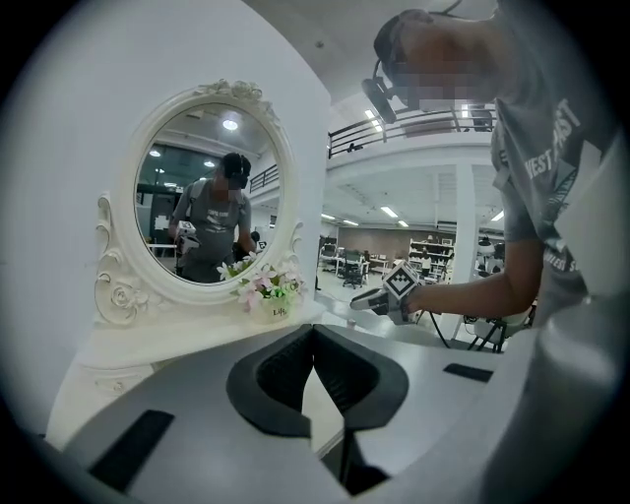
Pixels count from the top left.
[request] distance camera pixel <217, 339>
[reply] about 290 millimeters
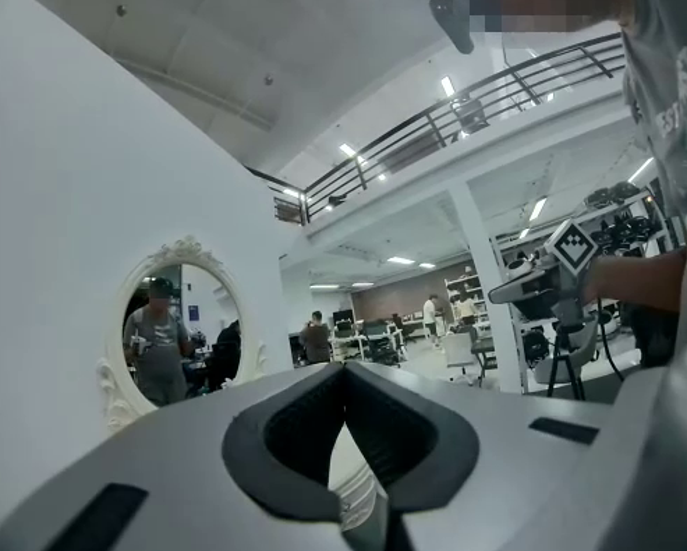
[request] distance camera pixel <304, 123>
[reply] about 3707 millimeters
